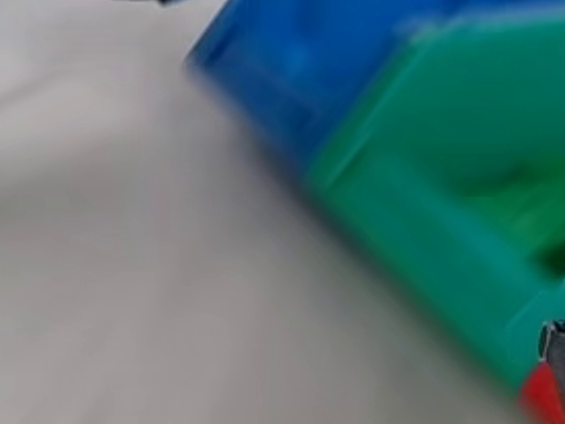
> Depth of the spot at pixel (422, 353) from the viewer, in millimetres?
approx. 255 millimetres
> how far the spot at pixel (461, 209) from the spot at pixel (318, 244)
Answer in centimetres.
approx. 6.8 centimetres
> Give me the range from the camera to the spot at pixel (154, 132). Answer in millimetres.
approx. 382 millimetres
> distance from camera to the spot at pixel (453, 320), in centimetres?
approx. 23.5 centimetres
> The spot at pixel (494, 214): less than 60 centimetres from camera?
yes
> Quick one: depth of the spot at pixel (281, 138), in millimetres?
approx. 311 millimetres
